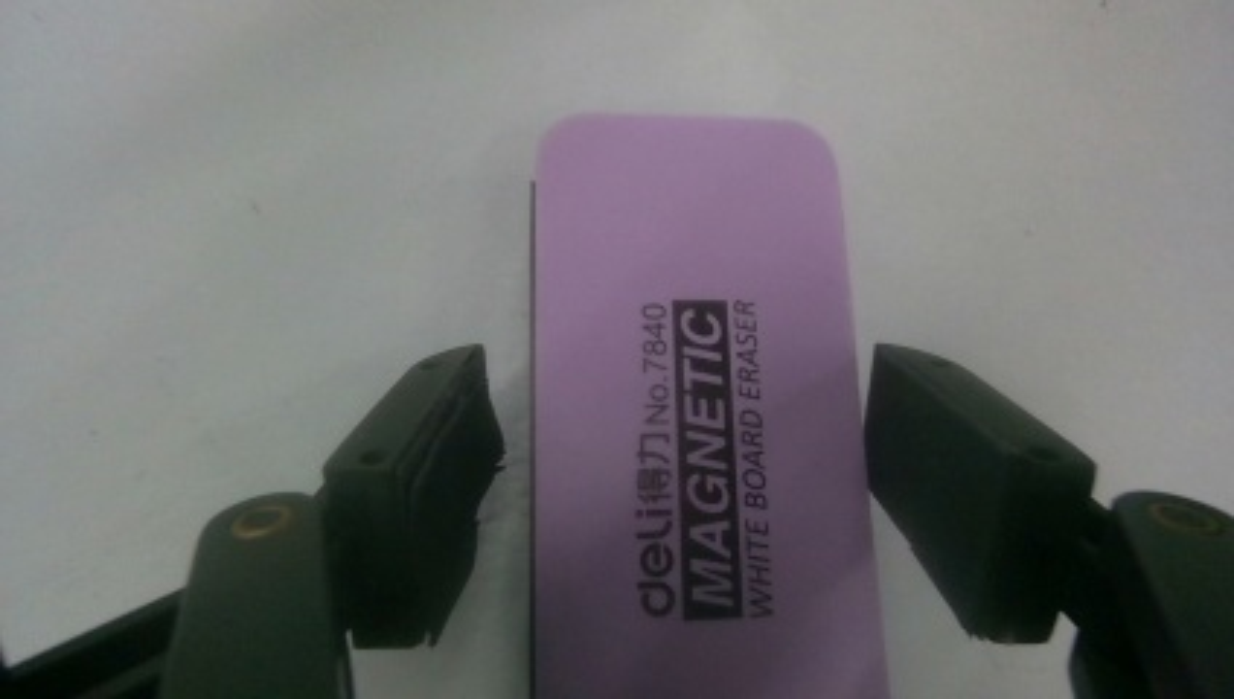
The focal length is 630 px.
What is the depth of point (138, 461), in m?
0.112
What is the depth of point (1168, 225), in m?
0.141
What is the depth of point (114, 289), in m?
0.117
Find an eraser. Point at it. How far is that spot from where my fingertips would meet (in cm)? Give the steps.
Where the fingertips would meet: at (671, 391), depth ≈ 11.4 cm
Eraser: at (685, 292), depth ≈ 9.7 cm
Ahead = object depth - fingertip depth = 9.7 - 11.4 = -1.7 cm
Right of the fingertips ≈ 0.1 cm
Down from the fingertips ≈ -1.6 cm
Total distance = √(ahead² + right² + down²) = √((-1.7)² + 0.1² + (-1.6)²) = 2.3 cm
